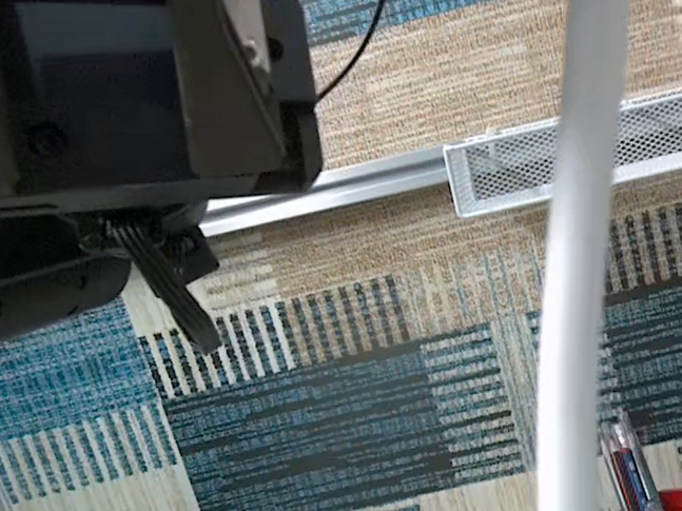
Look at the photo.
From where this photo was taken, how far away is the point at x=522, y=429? ~65.0 cm
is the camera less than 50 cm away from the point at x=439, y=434 No
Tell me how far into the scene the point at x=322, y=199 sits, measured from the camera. ~64.2 cm
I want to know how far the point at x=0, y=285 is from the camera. ~32.3 cm
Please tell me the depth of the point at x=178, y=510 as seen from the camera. ~77.6 cm
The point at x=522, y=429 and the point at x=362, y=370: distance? ~15.9 cm
